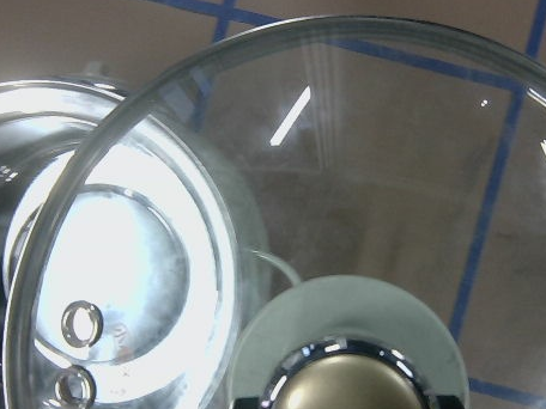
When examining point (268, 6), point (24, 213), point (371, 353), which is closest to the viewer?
point (371, 353)

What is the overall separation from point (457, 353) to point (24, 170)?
309mm

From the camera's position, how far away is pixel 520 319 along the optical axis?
0.411 meters

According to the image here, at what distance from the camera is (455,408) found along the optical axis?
0.138 metres

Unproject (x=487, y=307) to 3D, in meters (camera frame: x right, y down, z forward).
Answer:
(0.164, 0.079, 0.411)

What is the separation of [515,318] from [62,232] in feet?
1.120

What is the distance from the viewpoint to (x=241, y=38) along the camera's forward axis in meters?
0.195

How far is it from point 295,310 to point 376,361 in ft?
0.098

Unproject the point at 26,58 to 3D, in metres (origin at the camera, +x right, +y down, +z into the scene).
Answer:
(-0.198, -0.118, 0.463)

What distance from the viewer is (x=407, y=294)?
155mm

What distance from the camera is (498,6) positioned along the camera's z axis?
0.424 m

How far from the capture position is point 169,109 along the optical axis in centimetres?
20.7

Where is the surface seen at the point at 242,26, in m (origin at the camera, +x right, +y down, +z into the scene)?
(-0.024, -0.141, 0.445)

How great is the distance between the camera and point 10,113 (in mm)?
326

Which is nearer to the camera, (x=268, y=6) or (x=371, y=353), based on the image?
(x=371, y=353)

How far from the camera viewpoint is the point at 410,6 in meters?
0.431

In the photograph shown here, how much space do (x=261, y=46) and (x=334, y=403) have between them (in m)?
0.124

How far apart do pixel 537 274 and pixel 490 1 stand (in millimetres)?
214

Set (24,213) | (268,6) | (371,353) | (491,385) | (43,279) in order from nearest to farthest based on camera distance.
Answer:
1. (371,353)
2. (43,279)
3. (24,213)
4. (491,385)
5. (268,6)

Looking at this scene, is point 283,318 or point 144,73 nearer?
point 283,318

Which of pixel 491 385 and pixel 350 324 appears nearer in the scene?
pixel 350 324

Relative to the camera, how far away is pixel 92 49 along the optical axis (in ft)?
1.500
